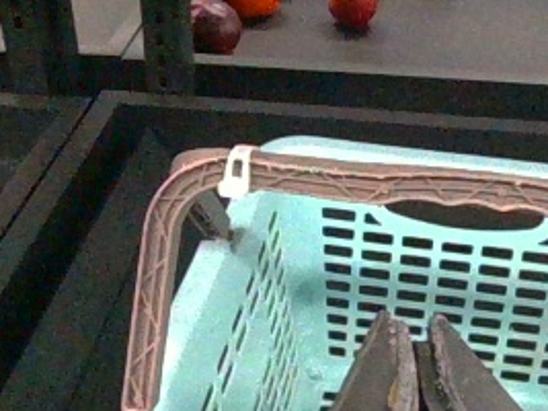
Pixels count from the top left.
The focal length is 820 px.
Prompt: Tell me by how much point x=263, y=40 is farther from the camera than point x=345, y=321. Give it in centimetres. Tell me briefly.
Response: Around 54.1 cm deeper.

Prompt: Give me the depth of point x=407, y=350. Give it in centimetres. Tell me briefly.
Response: 9.0 cm or so.

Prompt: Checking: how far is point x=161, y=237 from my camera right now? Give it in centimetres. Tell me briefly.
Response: 33.8 cm, roughly.

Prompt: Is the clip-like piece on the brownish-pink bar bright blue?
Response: No, that piece is white.

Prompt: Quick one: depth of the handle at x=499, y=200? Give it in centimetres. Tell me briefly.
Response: Approximately 31.0 cm.

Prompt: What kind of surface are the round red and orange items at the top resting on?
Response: A flat grey surface.

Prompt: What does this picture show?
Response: A pale green plastic basket with a brownish-pink handle sits in a dark area, with gripper fingers at the bottom and a few round, fruit-like items on a surface behind it.

